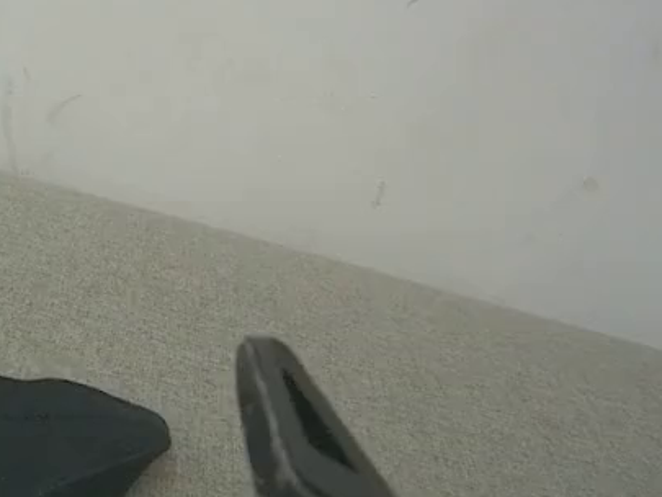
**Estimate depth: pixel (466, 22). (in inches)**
20.7 inches

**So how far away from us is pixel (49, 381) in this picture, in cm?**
25.0 centimeters

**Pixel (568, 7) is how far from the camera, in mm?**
529 millimeters

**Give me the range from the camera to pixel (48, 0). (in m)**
0.494 meters

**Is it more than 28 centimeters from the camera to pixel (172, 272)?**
Yes

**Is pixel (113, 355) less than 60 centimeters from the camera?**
Yes

